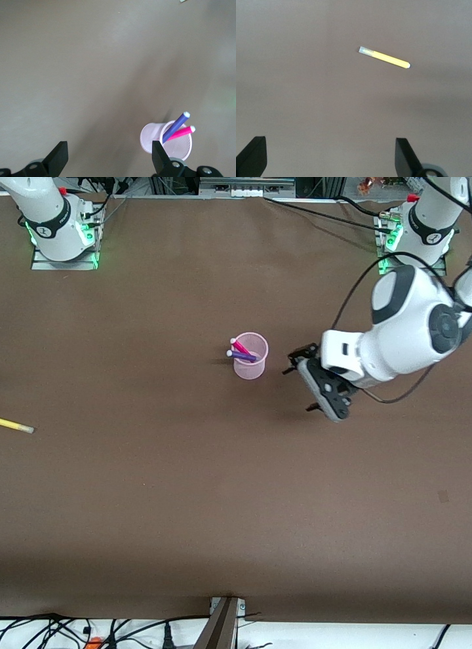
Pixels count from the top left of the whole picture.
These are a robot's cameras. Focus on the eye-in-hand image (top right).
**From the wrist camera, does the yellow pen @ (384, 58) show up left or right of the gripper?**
right

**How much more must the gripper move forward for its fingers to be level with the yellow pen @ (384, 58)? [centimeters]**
38.6

